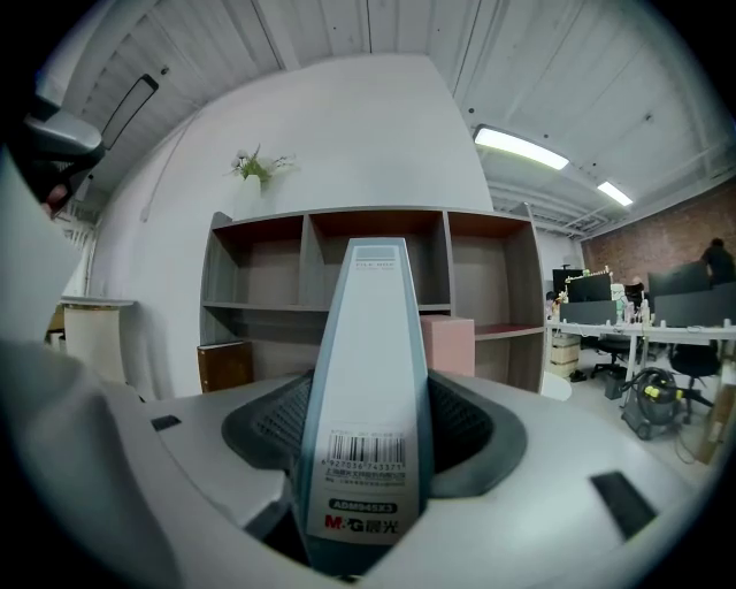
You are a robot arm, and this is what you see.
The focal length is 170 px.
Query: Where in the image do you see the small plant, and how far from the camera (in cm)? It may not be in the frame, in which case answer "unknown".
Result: (x=259, y=167), 44.3 centimetres
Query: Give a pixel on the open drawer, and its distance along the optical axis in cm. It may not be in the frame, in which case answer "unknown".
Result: unknown
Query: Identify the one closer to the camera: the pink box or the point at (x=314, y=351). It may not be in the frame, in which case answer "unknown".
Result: The pink box
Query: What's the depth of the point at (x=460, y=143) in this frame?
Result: Approximately 52.5 centimetres
